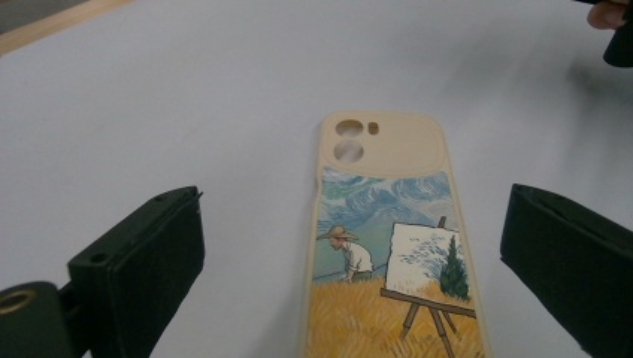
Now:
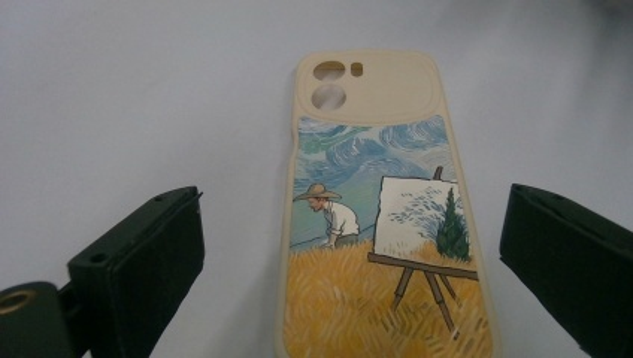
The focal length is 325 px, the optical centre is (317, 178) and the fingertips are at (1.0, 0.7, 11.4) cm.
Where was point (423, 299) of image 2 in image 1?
[427, 331]
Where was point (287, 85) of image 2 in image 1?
[311, 138]
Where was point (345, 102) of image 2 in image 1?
[363, 156]
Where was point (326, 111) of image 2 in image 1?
[346, 163]
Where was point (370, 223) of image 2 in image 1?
[383, 263]
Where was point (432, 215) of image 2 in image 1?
[436, 258]
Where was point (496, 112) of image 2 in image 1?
[493, 171]
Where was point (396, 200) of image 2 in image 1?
[405, 244]
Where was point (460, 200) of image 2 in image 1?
[461, 247]
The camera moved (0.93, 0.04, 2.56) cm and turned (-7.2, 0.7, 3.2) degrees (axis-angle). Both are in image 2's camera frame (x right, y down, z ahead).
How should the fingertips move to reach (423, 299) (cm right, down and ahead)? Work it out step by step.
Same point in image 1: (427, 331)
Lens distortion: small, but there's too little parallax to triangulate reliably
Estimated depth ≈ 11.9 cm
Right of the camera = (x - centre x) · depth / focal length = (423 - 317) · 11.9 / 325 = 3.9 cm
Down from the camera = (y - centre y) · depth / focal length = (299 - 178) · 11.9 / 325 = 4.4 cm
Offset = (right, down, depth) - fingertips = (3.9, 4.4, 11.9) - (1.0, 0.7, 11.4) = (2.9, 3.7, 0.5) cm
If I closed now, would that point be between the fingertips? no
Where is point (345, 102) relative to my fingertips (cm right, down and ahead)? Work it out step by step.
Same point in image 1: (363, 156)
Lens distortion: small
Corrected for the turn = (363, 156) rotated by (7.2, -0.7, -3.2) degrees = (357, 112)
Disparity in x = 357 - 345 = 12 px
Pixels from centre = 357 - 317 = 40 px
Depth = (focal length · move right - pixels from centre · move ahead) / disparity = (325 · 0.93 - 40 · 2.56) / 12 = (302.25 - 102.4) / 12 = 199.85 / 12 = 16.7 cm
Right of the camera = (x - centre x) · depth / focal length = (345 - 317) · 16.7 / 325 = 1.4 cm
Down from the camera = (y - centre y) · depth / focal length = (102 - 178) · 16.7 / 325 = -3.9 cm
Offset = (right, down, depth) - fingertips = (1.4, -3.9, 16.7) - (1.0, 0.7, 11.4) = (0.4, -4.6, 5.3) cm
If I closed now, would that point be between the fingertips? no
